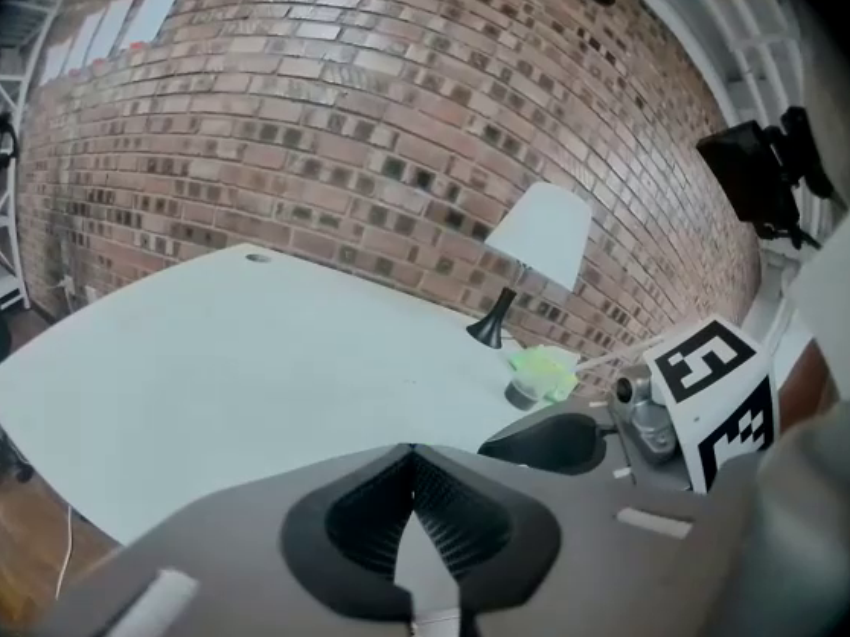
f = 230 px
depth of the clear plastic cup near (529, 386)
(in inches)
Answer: 12.6 in.
